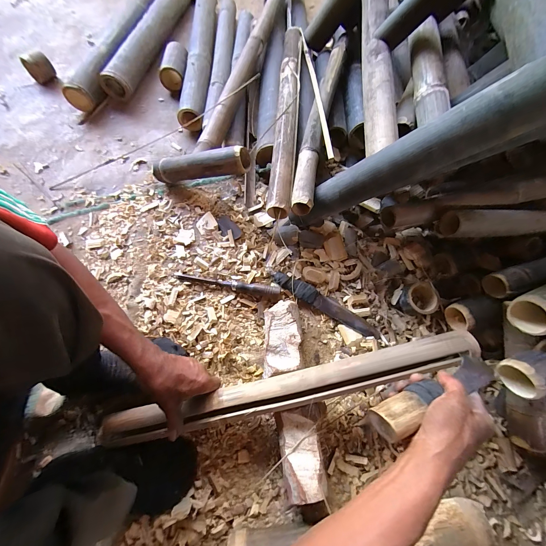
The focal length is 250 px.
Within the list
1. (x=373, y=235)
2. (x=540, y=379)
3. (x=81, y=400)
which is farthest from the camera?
(x=373, y=235)

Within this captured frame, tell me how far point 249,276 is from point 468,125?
0.45 meters

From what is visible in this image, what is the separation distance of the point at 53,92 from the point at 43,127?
149 millimetres

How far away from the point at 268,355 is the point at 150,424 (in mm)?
233

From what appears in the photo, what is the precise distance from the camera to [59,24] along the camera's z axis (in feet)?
3.04

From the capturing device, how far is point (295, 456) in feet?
1.40

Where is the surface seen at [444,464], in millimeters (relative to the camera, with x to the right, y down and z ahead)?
(176, 197, 258)

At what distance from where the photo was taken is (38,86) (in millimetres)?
783

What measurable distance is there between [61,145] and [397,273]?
96.2cm

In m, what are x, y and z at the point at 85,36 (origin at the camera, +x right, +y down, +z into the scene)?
(-0.633, -0.796, 0.849)

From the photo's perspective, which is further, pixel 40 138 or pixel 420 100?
pixel 40 138

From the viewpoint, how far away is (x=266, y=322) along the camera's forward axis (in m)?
0.52

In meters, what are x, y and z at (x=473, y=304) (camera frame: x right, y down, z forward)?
(0.426, 0.067, 0.536)

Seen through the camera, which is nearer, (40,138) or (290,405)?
(290,405)

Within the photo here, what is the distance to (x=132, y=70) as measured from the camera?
2.498 ft

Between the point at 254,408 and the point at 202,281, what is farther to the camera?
the point at 202,281

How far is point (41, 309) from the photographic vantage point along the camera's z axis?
0.19m

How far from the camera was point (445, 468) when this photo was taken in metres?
0.26

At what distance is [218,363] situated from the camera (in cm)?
52.1

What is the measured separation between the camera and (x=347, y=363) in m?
0.44

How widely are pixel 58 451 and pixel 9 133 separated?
85.7cm

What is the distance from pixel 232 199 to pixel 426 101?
0.46 meters

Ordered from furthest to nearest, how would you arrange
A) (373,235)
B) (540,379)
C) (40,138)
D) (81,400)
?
(40,138)
(373,235)
(81,400)
(540,379)
